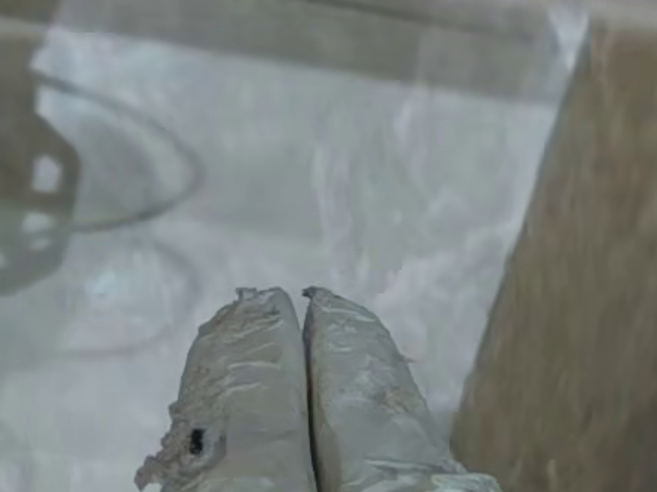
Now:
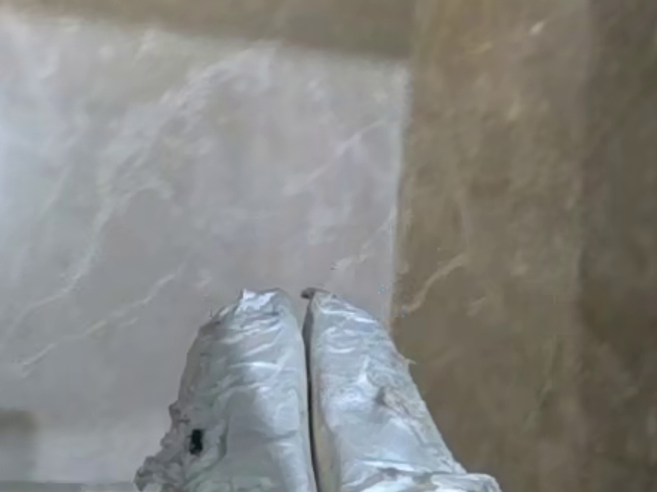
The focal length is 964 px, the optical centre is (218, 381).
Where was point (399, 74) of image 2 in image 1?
out of view
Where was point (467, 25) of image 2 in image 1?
out of view
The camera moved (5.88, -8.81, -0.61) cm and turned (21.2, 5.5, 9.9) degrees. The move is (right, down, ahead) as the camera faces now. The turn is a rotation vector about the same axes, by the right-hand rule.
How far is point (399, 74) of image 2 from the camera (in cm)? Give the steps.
Same point in image 1: out of view, so can't triangulate
Depth ≈ 75.9 cm
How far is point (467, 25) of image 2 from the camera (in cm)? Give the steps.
Same point in image 1: out of view, so can't triangulate
Depth ≈ 68.7 cm
